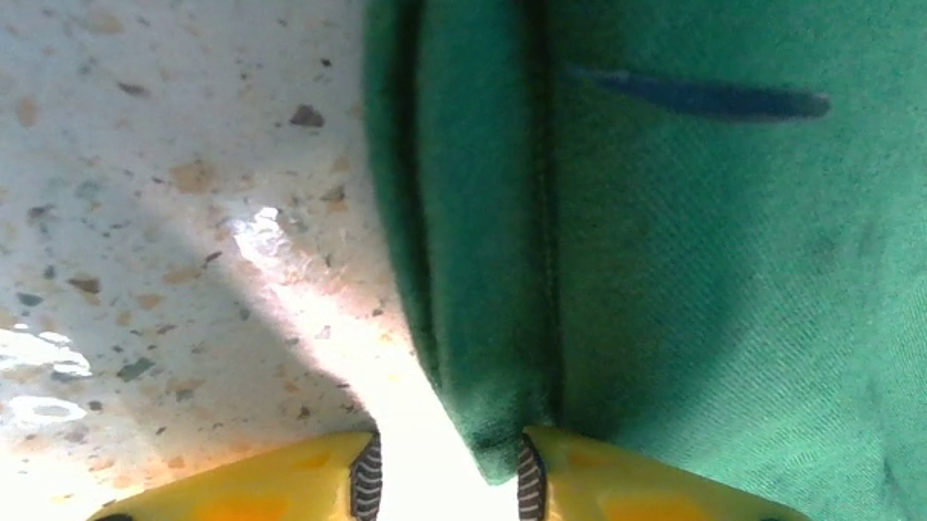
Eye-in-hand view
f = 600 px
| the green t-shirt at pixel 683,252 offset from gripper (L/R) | 29 millimetres right |
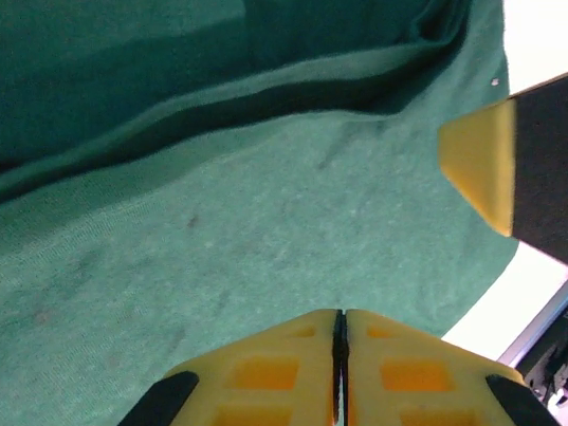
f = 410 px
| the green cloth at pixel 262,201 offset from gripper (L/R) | 31 millimetres left |
